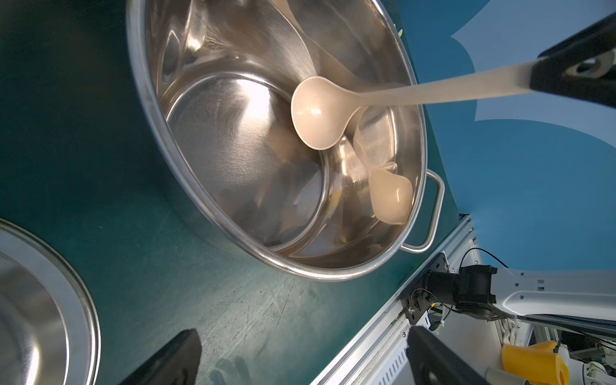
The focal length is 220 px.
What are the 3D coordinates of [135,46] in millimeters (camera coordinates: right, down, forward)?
(-76, -67, 97)

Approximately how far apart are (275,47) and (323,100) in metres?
0.08

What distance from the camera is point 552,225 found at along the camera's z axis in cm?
52.7

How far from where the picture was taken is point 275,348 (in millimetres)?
293

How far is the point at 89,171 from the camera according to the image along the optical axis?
0.679 ft

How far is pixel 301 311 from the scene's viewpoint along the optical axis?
0.32m

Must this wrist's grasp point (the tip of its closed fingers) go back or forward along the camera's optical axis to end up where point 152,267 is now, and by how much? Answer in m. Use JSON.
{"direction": "forward", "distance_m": 0.132}

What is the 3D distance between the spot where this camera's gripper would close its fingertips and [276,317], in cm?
22.8

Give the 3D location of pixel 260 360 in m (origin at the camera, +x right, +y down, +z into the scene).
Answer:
(-0.056, 0.191, 0.281)

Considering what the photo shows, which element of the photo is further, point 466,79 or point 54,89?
point 54,89

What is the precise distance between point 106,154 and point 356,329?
416mm

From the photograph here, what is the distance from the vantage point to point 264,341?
286 mm

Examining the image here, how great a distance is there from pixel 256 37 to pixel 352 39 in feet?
0.37

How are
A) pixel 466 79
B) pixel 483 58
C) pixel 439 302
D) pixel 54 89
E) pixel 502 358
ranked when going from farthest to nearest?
pixel 502 358
pixel 483 58
pixel 439 302
pixel 54 89
pixel 466 79

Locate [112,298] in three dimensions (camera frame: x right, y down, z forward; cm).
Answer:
(-18.5, 8.5, 20.7)

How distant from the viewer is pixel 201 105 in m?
0.27

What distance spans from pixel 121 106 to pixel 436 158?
705mm

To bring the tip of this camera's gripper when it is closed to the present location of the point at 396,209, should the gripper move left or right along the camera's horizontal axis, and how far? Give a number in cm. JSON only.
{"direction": "right", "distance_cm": 10.6}

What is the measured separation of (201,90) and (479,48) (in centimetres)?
62.8

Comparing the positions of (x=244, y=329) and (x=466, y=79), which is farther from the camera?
(x=244, y=329)

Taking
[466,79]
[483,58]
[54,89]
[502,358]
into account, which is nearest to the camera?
[466,79]

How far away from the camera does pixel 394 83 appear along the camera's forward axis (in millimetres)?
248

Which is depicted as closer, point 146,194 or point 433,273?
point 146,194

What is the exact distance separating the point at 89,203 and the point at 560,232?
888 mm

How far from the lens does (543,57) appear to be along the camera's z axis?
0.13 m

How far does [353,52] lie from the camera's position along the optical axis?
24.9cm

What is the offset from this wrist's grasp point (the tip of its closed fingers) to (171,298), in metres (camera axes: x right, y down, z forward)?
(-0.144, 0.045, 0.138)
